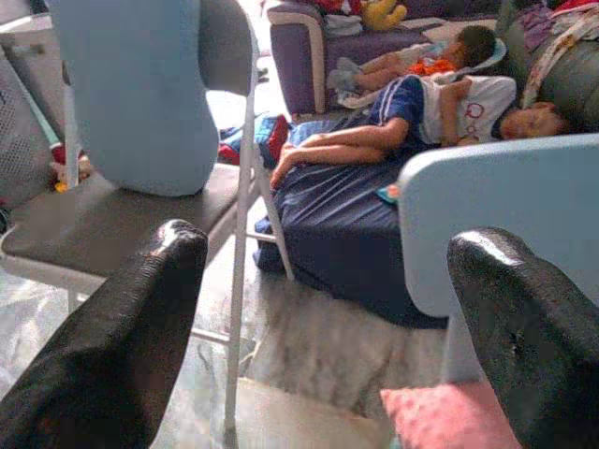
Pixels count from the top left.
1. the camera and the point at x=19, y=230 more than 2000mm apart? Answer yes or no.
no
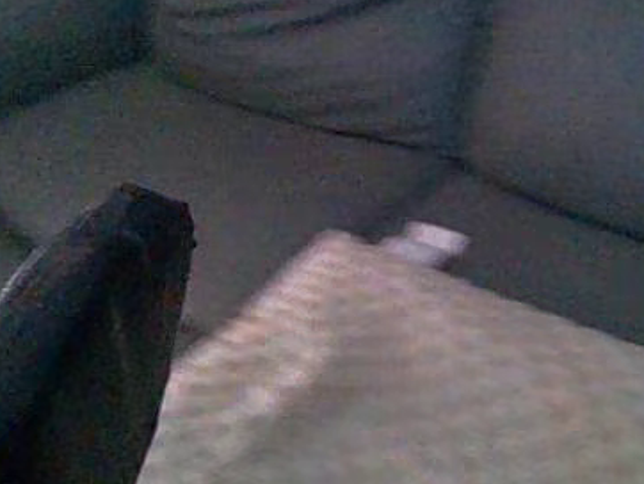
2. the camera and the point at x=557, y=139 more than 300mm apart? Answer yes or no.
yes
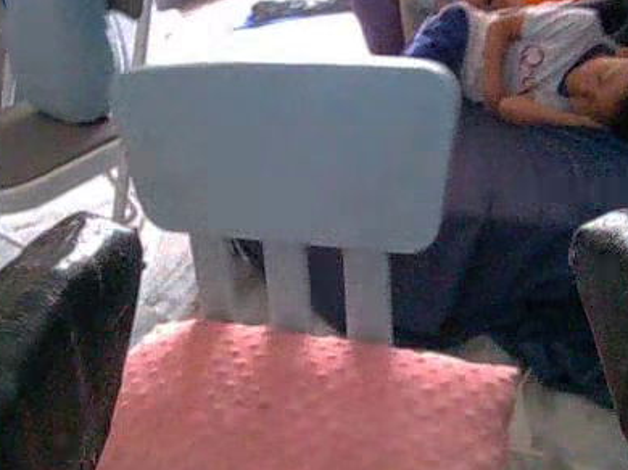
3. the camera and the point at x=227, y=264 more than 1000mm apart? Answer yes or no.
no
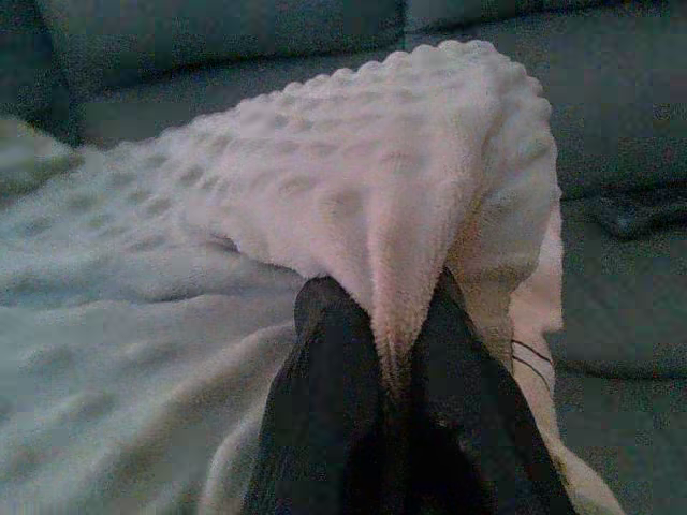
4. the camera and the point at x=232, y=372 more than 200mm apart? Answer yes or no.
no
